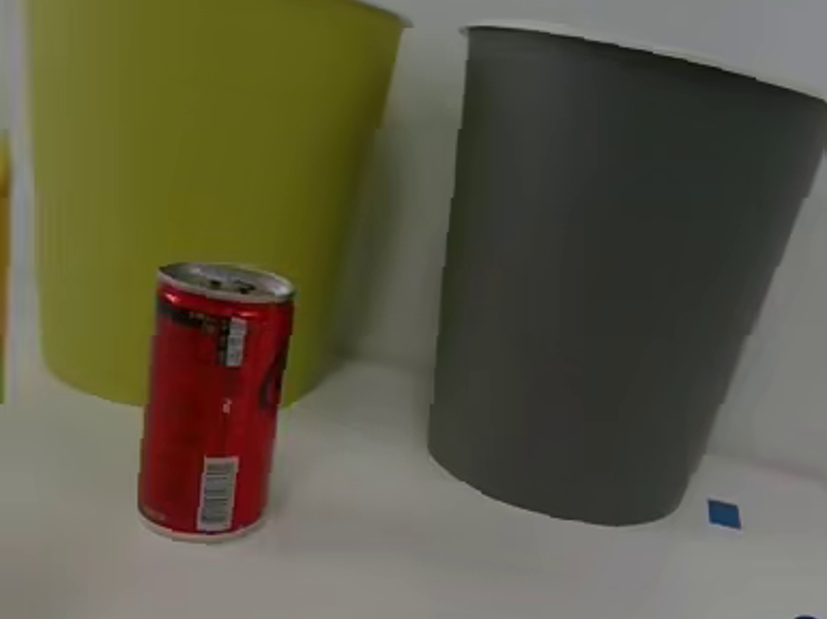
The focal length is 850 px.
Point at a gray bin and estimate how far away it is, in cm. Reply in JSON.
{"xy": [613, 286], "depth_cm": 39.5}
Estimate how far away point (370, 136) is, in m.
0.48
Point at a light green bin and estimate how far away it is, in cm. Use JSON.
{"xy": [181, 192], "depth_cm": 41.5}
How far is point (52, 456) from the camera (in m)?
0.38
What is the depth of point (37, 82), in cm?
41.6
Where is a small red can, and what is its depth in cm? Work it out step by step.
Location: (211, 398)
Endpoints: (204, 537), (228, 266)
Apparent span = √((228 - 204)² + (537 - 266)²) = 272 px
Real span ≈ 11.1 cm
Distance from the camera = focal length · real span / apparent span = 850 · 11.1 / 272 = 34.7 cm
